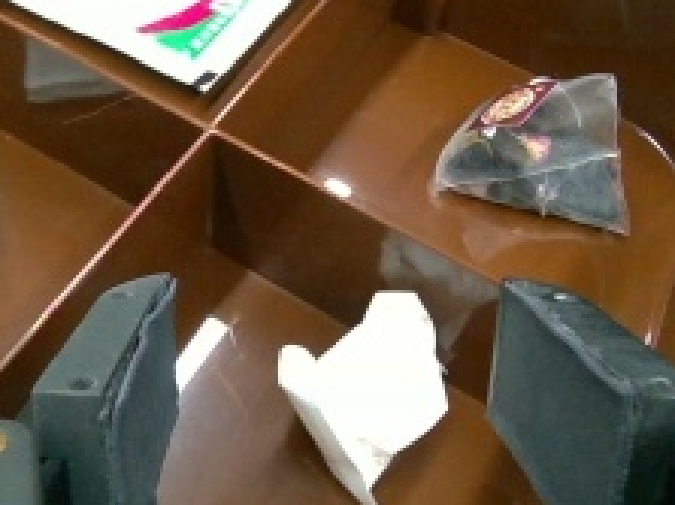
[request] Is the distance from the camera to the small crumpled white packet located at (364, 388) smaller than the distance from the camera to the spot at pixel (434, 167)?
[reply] yes
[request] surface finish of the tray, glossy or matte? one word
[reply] Glossy
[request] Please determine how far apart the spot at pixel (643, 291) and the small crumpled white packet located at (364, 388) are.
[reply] roughly 4.1 inches
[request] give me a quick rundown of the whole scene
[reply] A glossy brown tray split into compartments, seen from above with two dark gripper jaws open at the lower left and right. A crumpled white paper-like piece sits between the jaws, and a see-through pyramid tea bag with dark contents is in the compartment at upper right. Part of a flat white packet with pink and green printing shows at the top left.
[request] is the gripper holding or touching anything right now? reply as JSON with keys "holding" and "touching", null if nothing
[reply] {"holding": null, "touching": null}
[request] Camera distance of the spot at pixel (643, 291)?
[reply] roughly 7.9 inches
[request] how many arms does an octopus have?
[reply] An octopus has eight arms.
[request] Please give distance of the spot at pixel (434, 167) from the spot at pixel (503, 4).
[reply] roughly 2.5 inches
